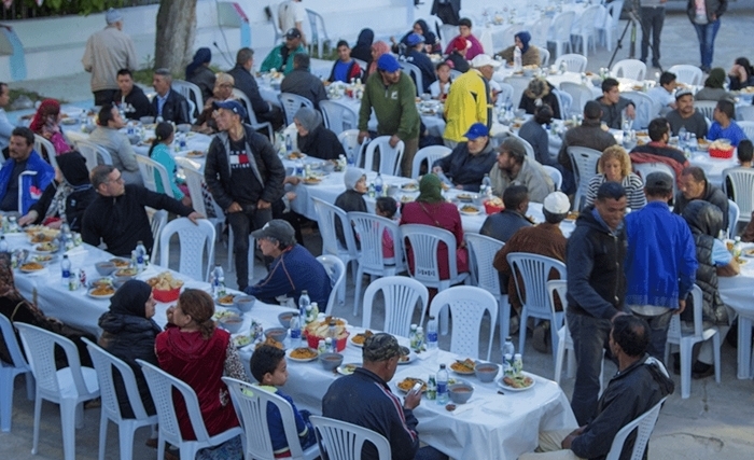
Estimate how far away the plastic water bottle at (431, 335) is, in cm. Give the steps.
Edge pixels: (432, 316), (432, 349)
True span ≈ 18.6 cm
Span in the image = 349 − 316 = 33 px
Focal length ≈ 2370 px
Distance from the camera = focal length × true span ÷ span in the image = 2370 × 18.6 ÷ 33 = 1335.8 cm
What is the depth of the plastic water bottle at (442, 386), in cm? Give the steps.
Edge pixels: (442, 363), (442, 404)
True span ≈ 21.1 cm
Span in the image = 404 − 363 = 41 px
Distance from the camera = focal length × true span ÷ span in the image = 2370 × 21.1 ÷ 41 = 1219.7 cm
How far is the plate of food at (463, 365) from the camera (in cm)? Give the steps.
Edge pixels: (450, 366), (474, 366)
True span ≈ 13.2 cm
Span in the image = 474 − 450 = 24 px
Distance from the camera = focal length × true span ÷ span in the image = 2370 × 13.2 ÷ 24 = 1303.5 cm
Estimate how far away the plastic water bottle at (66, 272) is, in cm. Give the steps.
Edge pixels: (65, 253), (66, 286)
True span ≈ 22.0 cm
Span in the image = √((66 − 65)² + (286 − 253)²) = 33 px
Distance from the camera = focal length × true span ÷ span in the image = 2370 × 22.0 ÷ 33 = 1580.0 cm
